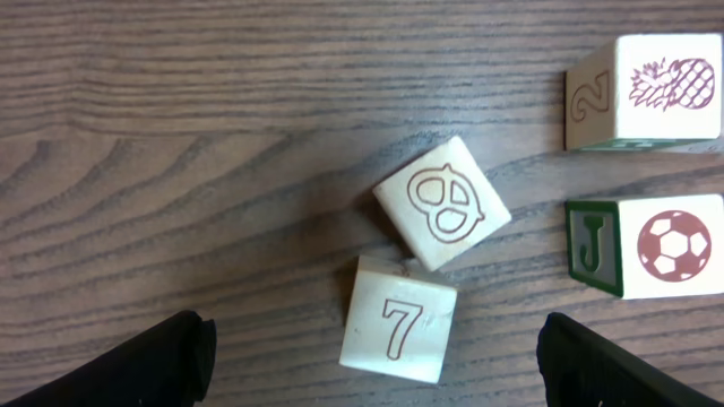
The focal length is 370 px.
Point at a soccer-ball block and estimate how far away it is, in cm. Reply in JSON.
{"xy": [645, 254], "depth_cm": 10.6}
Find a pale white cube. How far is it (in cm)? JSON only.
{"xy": [438, 198], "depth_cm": 10.7}
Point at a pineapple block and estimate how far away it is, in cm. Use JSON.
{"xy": [645, 85], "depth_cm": 10.5}
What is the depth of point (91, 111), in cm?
13.9
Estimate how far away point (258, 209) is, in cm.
13.8
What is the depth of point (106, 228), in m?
0.14
